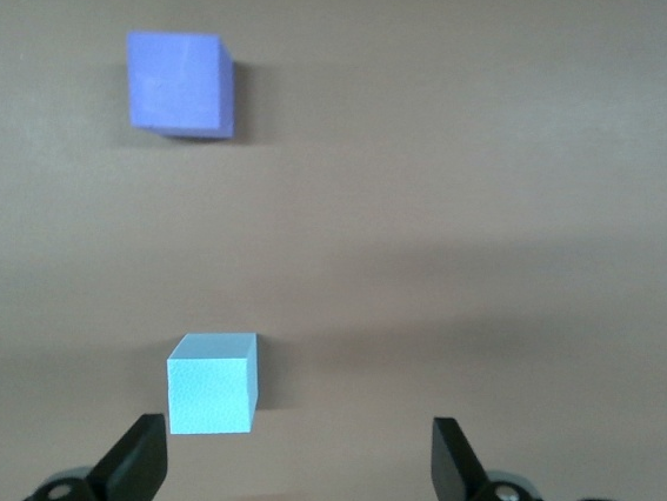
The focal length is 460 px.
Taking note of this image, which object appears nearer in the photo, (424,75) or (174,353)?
(174,353)

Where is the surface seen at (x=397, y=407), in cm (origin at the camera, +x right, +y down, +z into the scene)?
(5.8, 14.4, 41.2)

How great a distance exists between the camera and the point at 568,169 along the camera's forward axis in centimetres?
39.2

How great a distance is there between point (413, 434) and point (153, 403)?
23.7 centimetres

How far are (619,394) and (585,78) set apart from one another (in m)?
0.291

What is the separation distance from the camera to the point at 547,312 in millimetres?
409

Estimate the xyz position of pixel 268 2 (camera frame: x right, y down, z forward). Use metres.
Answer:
(-0.051, -0.194, 0.359)

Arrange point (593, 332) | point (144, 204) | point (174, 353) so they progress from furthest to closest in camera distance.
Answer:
1. point (593, 332)
2. point (144, 204)
3. point (174, 353)

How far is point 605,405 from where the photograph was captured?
1.397ft

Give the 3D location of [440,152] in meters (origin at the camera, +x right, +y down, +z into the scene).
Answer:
(0.090, -0.082, 0.383)

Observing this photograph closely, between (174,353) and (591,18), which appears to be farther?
(591,18)

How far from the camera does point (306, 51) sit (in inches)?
14.39

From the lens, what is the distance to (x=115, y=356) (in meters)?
0.390

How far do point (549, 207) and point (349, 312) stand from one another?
0.197 meters

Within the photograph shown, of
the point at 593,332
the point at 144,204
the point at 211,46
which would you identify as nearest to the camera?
the point at 211,46

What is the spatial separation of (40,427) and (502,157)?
0.466 metres

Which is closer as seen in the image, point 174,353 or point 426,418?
point 174,353

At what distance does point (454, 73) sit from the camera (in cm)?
37.5

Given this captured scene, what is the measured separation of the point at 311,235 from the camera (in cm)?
38.6

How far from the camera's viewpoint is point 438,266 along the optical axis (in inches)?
15.61

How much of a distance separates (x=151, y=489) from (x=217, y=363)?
0.199 metres

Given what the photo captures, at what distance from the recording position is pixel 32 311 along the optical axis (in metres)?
0.379

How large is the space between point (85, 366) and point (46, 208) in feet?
0.450
